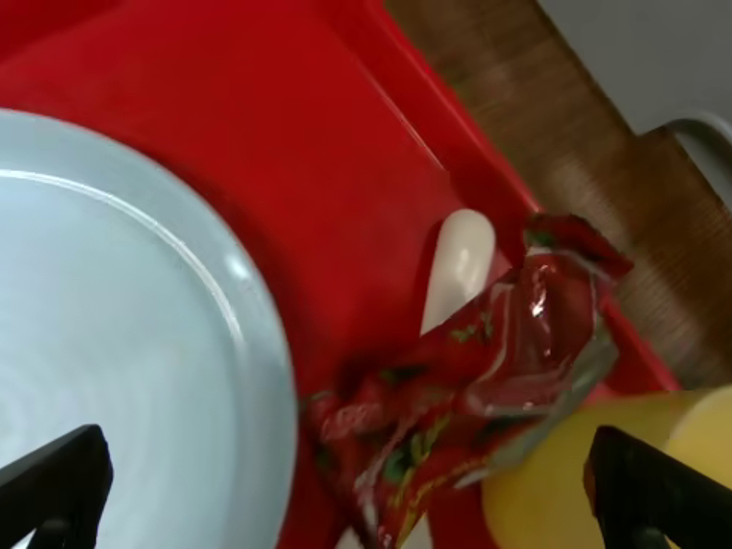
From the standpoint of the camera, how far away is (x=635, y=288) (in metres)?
0.218

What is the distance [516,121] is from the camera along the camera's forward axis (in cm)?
22.0

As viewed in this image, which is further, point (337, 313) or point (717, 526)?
point (337, 313)

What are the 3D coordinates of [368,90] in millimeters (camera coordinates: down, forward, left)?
(-74, 200, -1)

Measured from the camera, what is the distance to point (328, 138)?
19.1 centimetres

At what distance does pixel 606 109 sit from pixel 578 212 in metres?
0.057

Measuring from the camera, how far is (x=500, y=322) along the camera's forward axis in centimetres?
13.0

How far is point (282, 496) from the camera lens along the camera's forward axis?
0.487 feet

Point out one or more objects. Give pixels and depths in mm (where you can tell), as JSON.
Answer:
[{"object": "red wrapper", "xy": [505, 366]}, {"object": "white spoon", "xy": [456, 263], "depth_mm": 183}, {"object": "light blue plate", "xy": [32, 305], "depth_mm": 151}]

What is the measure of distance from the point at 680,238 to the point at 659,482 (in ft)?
0.630

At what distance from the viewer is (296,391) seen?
0.555 feet

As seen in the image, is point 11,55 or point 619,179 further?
point 619,179

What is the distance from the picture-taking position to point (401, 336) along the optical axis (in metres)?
0.182

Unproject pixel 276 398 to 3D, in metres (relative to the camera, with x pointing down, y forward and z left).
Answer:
(0.040, 0.159, 0.029)

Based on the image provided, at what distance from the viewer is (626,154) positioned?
0.232 meters

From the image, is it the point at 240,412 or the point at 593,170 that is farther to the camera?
the point at 593,170

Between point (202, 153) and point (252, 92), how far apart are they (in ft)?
0.103
